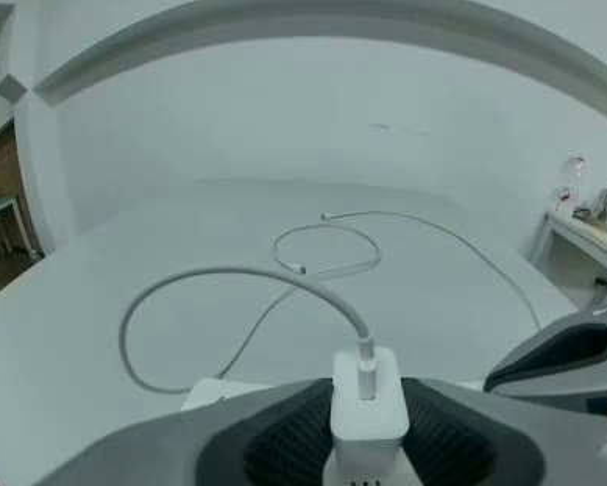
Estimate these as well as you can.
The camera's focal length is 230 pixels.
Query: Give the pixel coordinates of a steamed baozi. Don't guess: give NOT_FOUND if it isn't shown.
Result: NOT_FOUND
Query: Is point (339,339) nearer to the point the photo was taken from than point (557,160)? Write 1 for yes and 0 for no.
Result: 1
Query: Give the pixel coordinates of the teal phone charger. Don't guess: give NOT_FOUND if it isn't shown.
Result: NOT_FOUND
